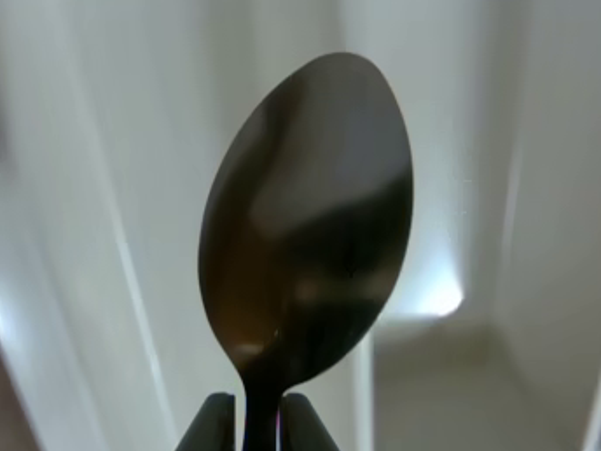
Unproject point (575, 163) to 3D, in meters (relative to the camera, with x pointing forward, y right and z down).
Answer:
(0.167, 0.078, -0.018)

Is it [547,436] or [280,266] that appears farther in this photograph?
[547,436]

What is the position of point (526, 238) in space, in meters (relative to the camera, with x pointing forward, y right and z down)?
(0.192, 0.074, 0.004)

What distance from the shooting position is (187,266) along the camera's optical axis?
189 millimetres

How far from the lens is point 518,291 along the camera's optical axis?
8.00 inches

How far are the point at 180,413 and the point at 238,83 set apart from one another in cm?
13.1

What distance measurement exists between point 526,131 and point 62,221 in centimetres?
14.6

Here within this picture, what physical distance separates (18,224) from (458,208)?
0.146m

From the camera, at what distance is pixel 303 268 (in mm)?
90

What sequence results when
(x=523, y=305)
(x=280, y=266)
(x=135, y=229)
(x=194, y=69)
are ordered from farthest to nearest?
(x=523, y=305)
(x=135, y=229)
(x=194, y=69)
(x=280, y=266)

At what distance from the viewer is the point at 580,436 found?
20.0 cm

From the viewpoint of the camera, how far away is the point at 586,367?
18.7 cm

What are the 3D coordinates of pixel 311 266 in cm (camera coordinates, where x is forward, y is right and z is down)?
(9.1, 0.2, 0.7)

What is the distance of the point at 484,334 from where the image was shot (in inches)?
8.90

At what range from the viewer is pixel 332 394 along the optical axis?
0.177 metres

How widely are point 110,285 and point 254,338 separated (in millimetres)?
111

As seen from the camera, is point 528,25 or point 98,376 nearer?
point 528,25

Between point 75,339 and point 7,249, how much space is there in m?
0.041

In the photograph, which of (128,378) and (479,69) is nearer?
(479,69)

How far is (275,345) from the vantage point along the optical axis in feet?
0.299

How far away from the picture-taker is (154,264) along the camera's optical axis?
7.33 inches

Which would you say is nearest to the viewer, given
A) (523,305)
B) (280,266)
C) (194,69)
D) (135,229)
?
(280,266)

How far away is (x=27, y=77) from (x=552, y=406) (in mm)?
203
